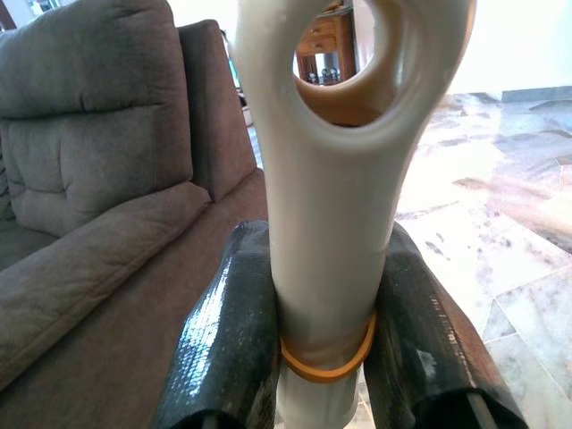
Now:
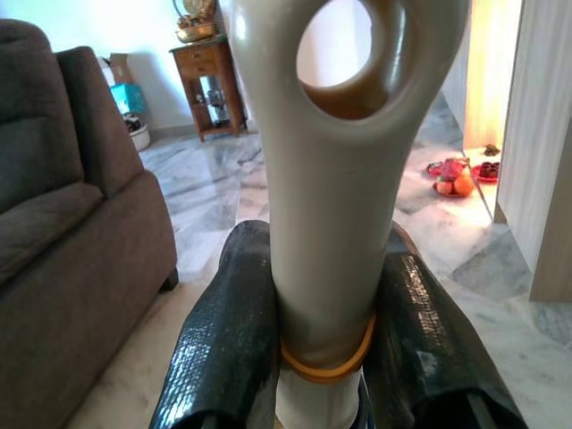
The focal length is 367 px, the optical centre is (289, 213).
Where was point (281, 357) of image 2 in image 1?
on the gripper
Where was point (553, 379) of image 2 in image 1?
out of view
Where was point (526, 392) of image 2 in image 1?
out of view
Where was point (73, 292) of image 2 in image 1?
[168, 314]
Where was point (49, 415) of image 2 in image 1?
out of view
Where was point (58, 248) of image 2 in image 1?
[157, 264]
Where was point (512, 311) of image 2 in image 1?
out of view
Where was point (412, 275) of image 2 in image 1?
on the gripper
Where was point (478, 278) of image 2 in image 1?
out of view
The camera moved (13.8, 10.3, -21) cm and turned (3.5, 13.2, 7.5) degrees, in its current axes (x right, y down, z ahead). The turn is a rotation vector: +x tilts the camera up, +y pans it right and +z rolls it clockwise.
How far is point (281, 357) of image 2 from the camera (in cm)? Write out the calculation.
Same point in image 1: it moves with the camera, so can't triangulate
Depth ≈ 6.8 cm
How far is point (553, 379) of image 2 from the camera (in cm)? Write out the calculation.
Same point in image 1: out of view, so can't triangulate
Depth ≈ 83.1 cm
